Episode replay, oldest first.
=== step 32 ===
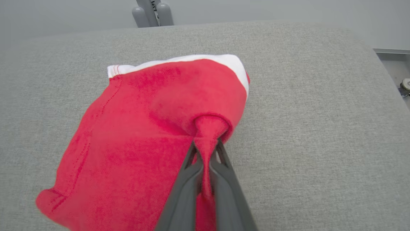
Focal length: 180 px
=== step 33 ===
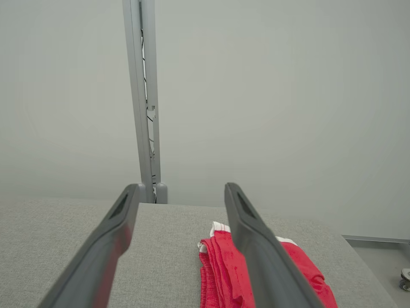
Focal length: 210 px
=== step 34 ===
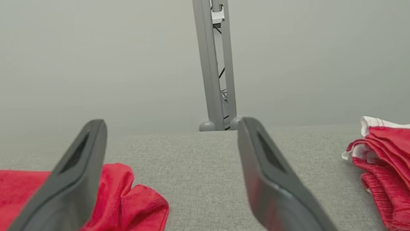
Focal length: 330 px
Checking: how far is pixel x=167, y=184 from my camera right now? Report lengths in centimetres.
36.0 centimeters

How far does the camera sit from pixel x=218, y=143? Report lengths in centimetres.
44.5 centimeters

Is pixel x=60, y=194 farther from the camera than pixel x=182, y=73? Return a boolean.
false

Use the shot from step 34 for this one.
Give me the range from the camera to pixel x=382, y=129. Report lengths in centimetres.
34.7 centimeters

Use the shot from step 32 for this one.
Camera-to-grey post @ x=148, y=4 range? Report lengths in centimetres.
51.3 centimeters

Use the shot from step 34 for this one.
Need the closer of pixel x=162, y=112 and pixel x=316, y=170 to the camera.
pixel x=316, y=170

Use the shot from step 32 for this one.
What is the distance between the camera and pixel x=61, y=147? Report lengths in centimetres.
18.5 centimeters

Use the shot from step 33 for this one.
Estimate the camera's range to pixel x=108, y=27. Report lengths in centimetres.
48.8 centimeters

